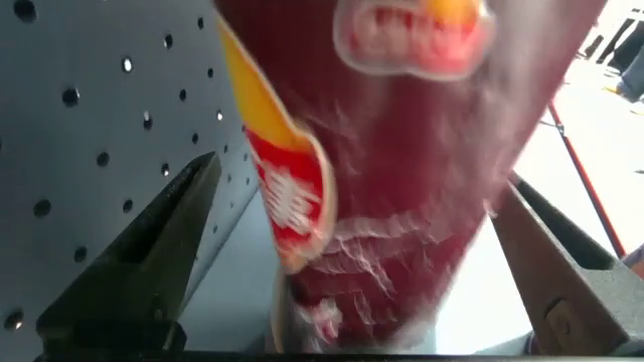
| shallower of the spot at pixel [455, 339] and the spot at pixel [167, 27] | The spot at pixel [167, 27] |
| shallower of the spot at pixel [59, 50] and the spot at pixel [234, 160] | The spot at pixel [59, 50] |
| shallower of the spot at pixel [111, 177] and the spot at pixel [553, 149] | The spot at pixel [111, 177] |
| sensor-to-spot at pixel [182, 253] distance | 9.5 cm |
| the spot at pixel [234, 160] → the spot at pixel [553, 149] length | 35.4 cm |
